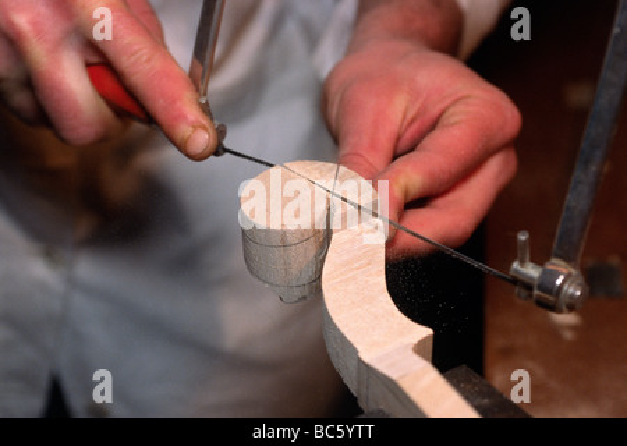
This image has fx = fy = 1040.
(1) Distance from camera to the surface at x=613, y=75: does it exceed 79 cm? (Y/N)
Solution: N.
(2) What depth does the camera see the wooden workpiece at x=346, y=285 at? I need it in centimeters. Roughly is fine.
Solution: 37
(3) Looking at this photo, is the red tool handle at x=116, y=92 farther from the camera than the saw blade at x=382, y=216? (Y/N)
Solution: Y.
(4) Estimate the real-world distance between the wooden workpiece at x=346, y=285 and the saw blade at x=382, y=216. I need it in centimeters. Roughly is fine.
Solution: 4
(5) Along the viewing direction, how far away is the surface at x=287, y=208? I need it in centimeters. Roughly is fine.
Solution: 39
